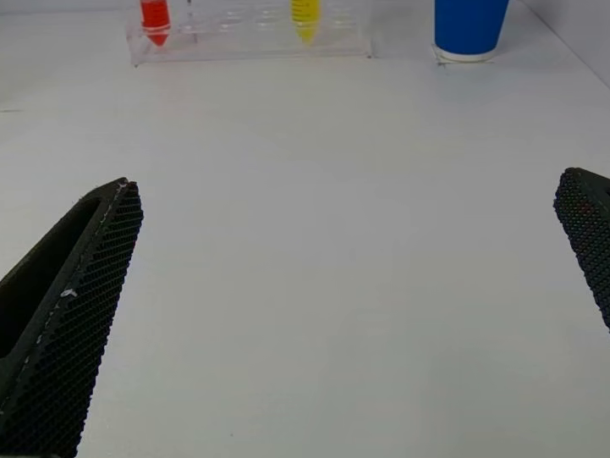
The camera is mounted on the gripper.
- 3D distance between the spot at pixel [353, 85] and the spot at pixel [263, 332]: 0.285 m
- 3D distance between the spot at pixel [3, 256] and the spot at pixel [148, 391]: 0.145 m
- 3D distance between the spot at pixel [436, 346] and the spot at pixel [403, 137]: 0.196 m
